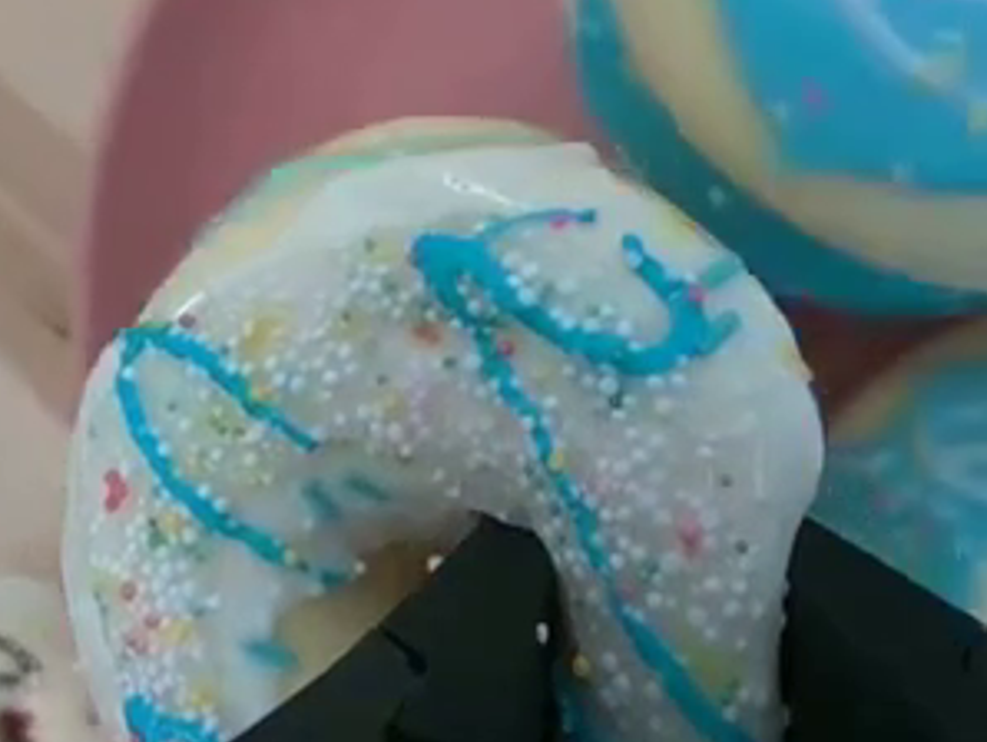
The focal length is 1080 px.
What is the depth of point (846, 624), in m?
0.076
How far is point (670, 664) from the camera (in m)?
0.082
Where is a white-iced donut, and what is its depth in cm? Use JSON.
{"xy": [468, 409], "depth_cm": 8.5}
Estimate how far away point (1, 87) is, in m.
0.184
